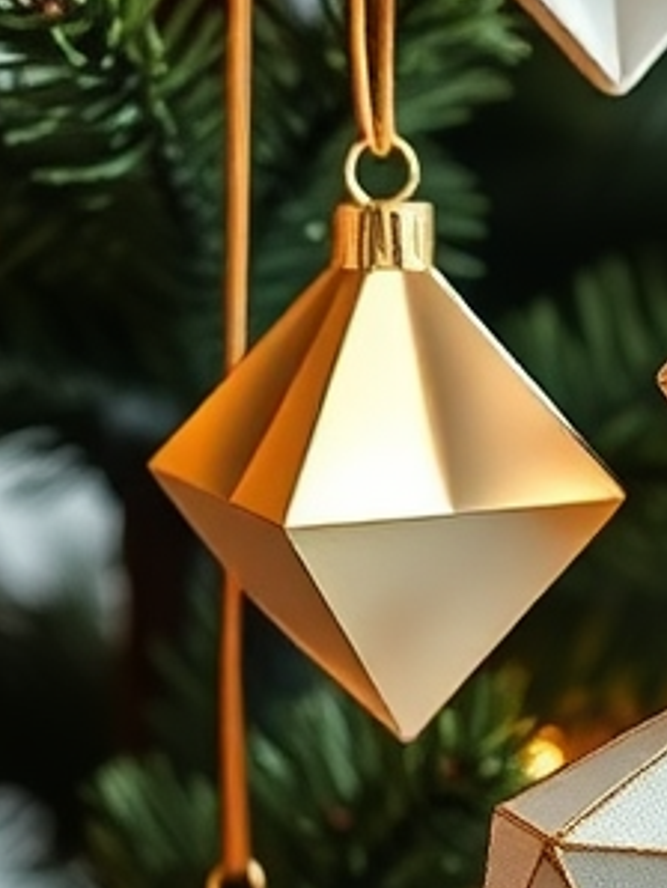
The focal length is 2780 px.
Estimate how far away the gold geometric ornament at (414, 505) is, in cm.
39.1
